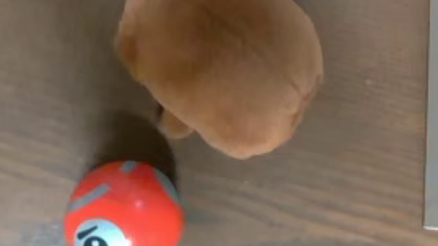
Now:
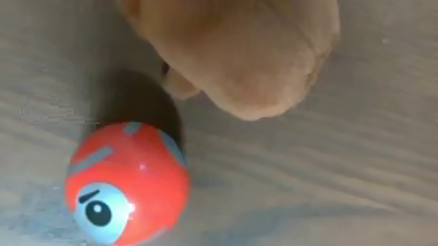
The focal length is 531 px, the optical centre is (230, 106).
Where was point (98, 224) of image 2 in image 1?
out of view
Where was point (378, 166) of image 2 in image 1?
[365, 202]
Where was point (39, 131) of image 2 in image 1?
[40, 171]
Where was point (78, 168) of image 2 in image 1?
[77, 205]
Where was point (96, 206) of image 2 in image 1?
[94, 241]
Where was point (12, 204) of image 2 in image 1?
[12, 242]
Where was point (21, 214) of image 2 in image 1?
out of view
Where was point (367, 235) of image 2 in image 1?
out of view
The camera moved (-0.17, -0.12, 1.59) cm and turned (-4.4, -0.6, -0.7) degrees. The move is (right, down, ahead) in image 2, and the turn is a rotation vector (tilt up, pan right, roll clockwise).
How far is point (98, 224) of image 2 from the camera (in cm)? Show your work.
Same point in image 1: out of view, so can't triangulate
Depth by eye: about 23.2 cm
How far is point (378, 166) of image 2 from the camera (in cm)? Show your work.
Same point in image 1: (365, 202)
Lens distortion: small
Corrected for the turn = (365, 202) rotated by (4.4, 0.6, 0.7) degrees = (368, 162)
Disparity in x = 368 - 378 = -10 px
Pixels from centre = 368 - 230 = 138 px
Depth = (focal length * move right - pixels from centre * move ahead) / disparity = (531 * (-0.17) - 138 * 1.59) / (-10) = (-90.27 - 219.42) / (-10) = -309.69 / (-10) = 31.0 cm
